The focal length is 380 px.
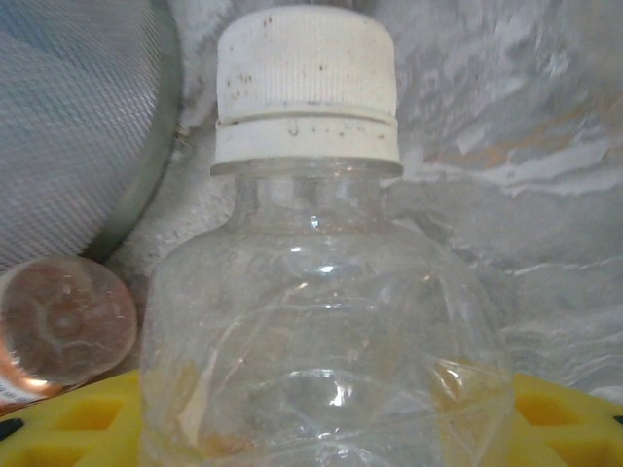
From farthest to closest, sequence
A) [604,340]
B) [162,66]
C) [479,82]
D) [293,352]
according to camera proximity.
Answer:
[162,66]
[479,82]
[604,340]
[293,352]

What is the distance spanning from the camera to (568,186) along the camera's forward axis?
13.0cm

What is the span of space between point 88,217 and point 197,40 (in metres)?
0.11

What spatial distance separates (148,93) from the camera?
0.577 feet

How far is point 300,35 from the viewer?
72 mm

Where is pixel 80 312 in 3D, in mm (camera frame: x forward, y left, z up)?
(151, 93, -32)

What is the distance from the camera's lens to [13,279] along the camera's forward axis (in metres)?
0.14

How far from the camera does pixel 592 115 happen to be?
0.425 feet

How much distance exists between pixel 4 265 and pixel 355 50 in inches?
6.64

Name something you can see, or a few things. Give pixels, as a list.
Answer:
- clear white-capped bottle (321, 321)

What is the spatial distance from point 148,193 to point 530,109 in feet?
0.57

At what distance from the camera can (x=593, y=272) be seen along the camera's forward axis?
0.408 feet

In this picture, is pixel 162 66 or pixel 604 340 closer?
pixel 604 340

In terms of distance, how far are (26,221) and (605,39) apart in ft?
0.74

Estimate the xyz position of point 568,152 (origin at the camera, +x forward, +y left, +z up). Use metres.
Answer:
(0.131, -0.089, 0.028)

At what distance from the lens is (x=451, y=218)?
0.14 meters

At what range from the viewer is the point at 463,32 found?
0.15 meters

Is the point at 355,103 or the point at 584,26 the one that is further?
the point at 584,26
